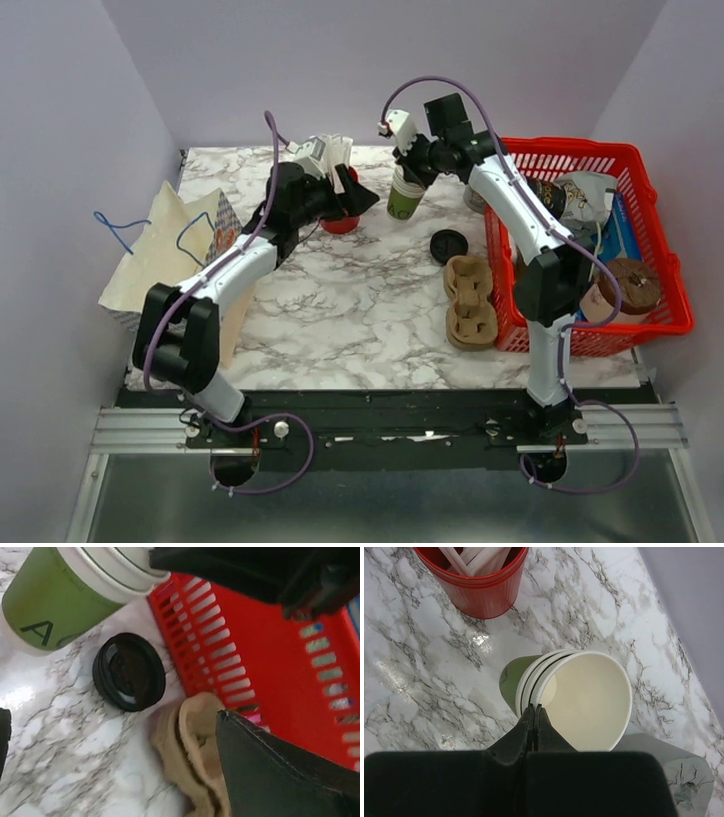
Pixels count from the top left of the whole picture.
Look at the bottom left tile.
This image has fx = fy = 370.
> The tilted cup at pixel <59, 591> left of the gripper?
Yes
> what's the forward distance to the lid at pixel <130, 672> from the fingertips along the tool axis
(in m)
0.199
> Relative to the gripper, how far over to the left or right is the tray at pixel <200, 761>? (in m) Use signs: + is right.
0.083
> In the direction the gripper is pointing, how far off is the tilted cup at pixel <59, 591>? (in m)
0.124
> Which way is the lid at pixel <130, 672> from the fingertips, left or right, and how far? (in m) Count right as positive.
0.010
